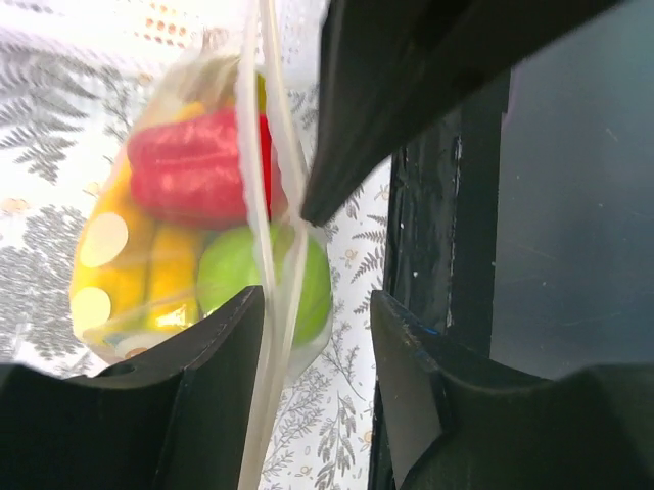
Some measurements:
In which lateral direction, left or right, does the red pepper at (187, 181) sit relative to the gripper? -> left
By how much should the gripper move forward to bring its tips level with the red pepper at (187, 181)? Use inches. -> 3
